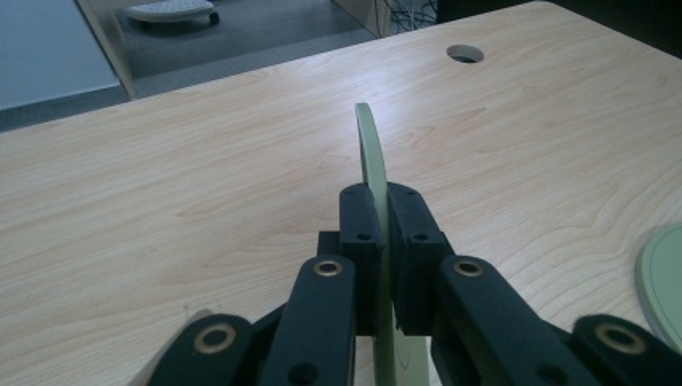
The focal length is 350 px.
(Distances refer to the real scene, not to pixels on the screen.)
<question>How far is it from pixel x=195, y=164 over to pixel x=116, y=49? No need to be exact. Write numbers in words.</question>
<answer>one thousand three hundred seventeen millimetres</answer>
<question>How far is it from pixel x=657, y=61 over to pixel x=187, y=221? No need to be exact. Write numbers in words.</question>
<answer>five hundred ninety-five millimetres</answer>
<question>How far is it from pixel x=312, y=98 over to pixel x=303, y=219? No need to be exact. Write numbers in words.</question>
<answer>one hundred sixty-four millimetres</answer>
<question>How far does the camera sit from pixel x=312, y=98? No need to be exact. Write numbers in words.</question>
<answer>three hundred eighty-eight millimetres</answer>
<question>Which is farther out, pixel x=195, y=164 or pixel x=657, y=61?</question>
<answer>pixel x=657, y=61</answer>
